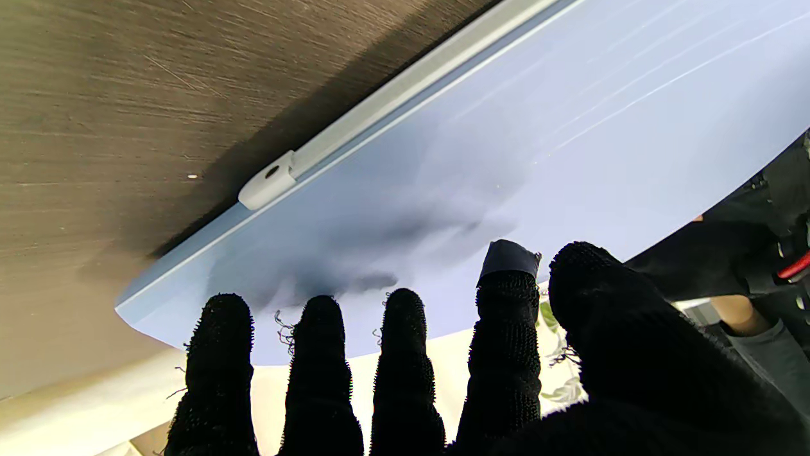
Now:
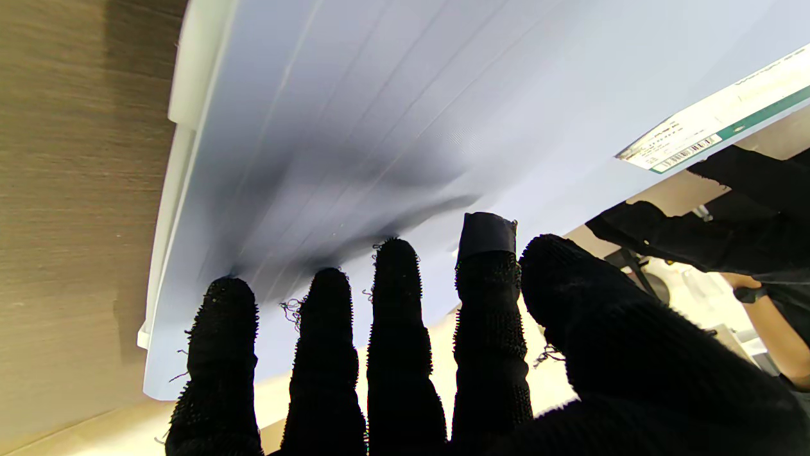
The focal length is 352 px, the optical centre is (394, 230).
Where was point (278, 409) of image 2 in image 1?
hidden
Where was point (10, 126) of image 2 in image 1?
out of view
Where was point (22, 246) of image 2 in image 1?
out of view
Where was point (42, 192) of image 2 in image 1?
out of view
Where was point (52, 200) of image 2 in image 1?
out of view
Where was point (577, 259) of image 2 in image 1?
on the gripper
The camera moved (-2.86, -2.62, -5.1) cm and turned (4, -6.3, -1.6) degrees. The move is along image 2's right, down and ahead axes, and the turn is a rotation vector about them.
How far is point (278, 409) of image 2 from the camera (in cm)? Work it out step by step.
In image 1: hidden, so can't triangulate
Depth ~ 42.0 cm
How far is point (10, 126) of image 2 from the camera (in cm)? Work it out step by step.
In image 1: out of view, so can't triangulate
Depth ~ 7.4 cm
